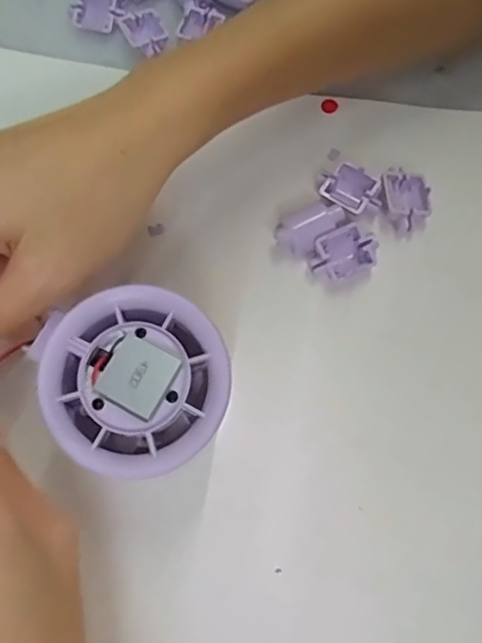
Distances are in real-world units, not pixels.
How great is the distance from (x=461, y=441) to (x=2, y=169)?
18.9cm

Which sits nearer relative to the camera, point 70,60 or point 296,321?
point 296,321

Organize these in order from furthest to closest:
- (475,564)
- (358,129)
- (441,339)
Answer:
(358,129) → (441,339) → (475,564)

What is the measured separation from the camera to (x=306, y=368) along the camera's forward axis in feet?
0.775

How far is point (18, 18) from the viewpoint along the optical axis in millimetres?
277

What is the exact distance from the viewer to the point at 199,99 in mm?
192

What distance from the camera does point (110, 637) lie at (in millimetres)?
208

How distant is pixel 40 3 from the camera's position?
0.281 metres

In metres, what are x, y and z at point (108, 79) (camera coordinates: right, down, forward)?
(-0.066, -0.121, 0.275)

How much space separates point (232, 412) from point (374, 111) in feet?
0.501

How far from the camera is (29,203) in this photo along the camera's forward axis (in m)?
0.170

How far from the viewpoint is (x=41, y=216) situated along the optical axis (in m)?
0.173

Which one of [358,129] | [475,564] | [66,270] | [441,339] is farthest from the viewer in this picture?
[358,129]

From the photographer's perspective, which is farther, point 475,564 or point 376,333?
point 376,333

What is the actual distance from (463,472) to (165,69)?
181 mm

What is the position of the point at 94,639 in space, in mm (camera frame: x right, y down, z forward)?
(-51, 108, 206)

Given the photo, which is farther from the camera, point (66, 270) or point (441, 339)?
point (441, 339)

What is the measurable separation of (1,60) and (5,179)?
5.62 inches

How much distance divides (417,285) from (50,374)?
150 mm

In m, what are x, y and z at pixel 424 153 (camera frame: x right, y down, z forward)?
(0.083, -0.076, 0.260)

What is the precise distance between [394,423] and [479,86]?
0.556ft

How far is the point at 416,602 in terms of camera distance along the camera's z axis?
0.215 m

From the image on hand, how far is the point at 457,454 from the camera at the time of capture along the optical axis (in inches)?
8.85
